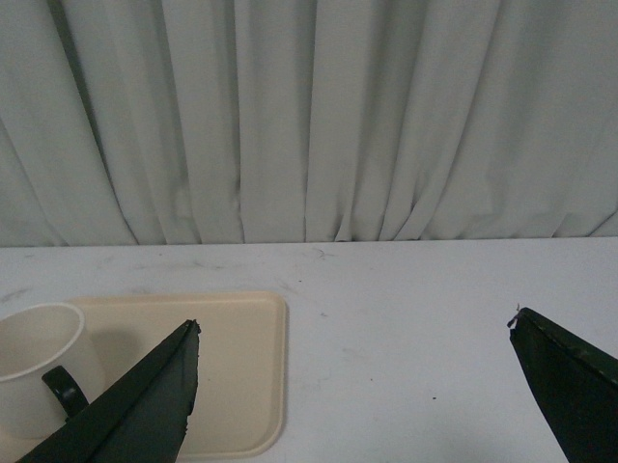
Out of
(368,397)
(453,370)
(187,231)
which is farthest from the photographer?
(187,231)

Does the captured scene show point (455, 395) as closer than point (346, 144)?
Yes

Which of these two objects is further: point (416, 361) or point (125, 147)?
point (125, 147)

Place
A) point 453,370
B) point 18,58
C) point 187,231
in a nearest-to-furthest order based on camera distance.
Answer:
point 453,370, point 18,58, point 187,231

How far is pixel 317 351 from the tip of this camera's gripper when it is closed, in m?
0.356

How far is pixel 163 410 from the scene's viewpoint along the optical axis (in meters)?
0.084

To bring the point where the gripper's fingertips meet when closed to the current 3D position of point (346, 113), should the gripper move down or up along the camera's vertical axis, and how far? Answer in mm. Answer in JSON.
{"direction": "up", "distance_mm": 179}

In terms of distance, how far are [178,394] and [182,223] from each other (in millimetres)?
555

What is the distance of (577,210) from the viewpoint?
607 mm

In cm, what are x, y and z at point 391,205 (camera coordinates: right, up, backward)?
(12.6, 4.6, -59.0)

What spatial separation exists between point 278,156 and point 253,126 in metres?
0.056

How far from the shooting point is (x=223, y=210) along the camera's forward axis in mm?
593

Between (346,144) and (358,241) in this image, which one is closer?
(346,144)

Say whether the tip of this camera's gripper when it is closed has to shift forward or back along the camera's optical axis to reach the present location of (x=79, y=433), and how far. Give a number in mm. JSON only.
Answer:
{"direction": "back", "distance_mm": 33}

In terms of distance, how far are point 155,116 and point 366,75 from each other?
0.273 m

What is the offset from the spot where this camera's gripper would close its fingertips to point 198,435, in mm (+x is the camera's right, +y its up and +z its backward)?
(-110, -160, -249)

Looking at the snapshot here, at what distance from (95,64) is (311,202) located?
0.332 metres

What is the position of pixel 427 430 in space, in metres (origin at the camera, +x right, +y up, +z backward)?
(0.109, -0.181, -0.355)

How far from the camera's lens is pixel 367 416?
36.8 cm

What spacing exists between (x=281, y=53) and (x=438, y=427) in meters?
0.442

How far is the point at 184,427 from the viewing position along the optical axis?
3.70 inches

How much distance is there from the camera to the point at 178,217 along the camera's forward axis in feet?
1.986

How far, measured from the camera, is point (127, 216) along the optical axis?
60.2cm

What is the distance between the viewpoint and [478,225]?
63.1cm

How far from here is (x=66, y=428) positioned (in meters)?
0.069

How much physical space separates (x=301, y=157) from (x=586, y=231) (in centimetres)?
49.9

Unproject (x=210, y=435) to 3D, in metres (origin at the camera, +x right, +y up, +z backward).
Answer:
(-0.091, -0.183, -0.350)
